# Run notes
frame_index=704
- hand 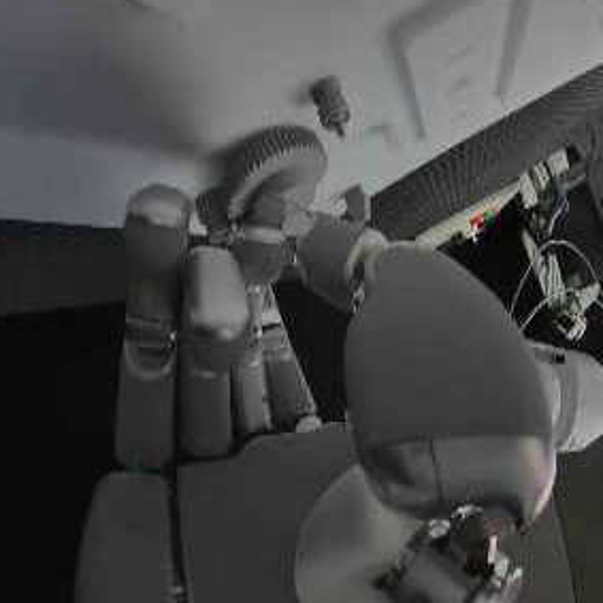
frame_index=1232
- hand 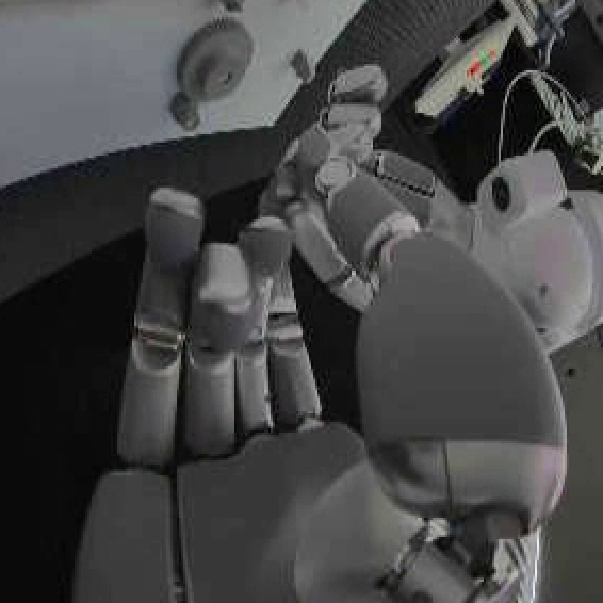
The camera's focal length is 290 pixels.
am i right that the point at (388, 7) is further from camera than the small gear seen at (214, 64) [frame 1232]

Yes.

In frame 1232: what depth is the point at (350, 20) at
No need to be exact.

It's 23 centimetres away.

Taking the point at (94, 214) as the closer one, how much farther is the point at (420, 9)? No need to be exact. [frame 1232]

The point at (420, 9) sits 6 centimetres further back.

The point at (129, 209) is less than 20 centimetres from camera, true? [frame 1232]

No.

